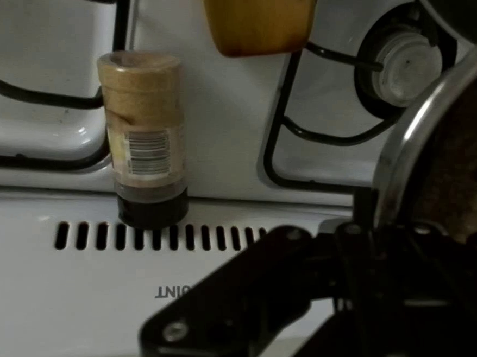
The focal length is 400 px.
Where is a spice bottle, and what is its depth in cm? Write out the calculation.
Position in the image: (146, 136)
Edges: (137, 51), (149, 228)
Size in pixels = sqrt((149 - 137)^2 + (228 - 51)^2) = 177 px
True size: about 10.6 cm
Depth = focal length * true size / size in pixels = 400 * 10.6 / 177 = 24.0 cm
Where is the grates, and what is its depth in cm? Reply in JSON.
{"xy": [21, 162], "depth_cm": 24.8}
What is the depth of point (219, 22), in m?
0.23
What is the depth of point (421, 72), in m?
0.33
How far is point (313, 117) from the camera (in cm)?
33.0
